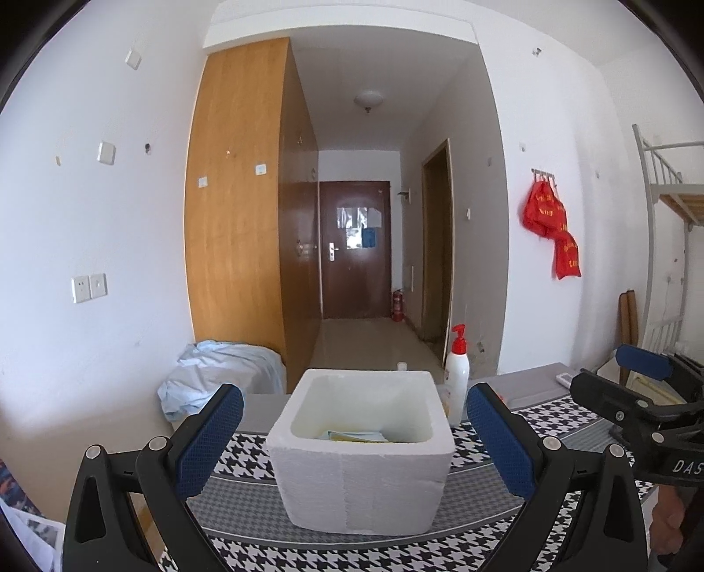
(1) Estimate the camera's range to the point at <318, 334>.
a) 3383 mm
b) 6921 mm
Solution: a) 3383 mm
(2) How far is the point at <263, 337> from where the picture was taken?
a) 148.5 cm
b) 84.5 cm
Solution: a) 148.5 cm
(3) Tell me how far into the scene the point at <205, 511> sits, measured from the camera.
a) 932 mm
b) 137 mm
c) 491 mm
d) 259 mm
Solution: d) 259 mm
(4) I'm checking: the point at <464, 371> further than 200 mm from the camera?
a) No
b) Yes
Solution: b) Yes
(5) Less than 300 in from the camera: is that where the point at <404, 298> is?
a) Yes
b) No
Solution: a) Yes
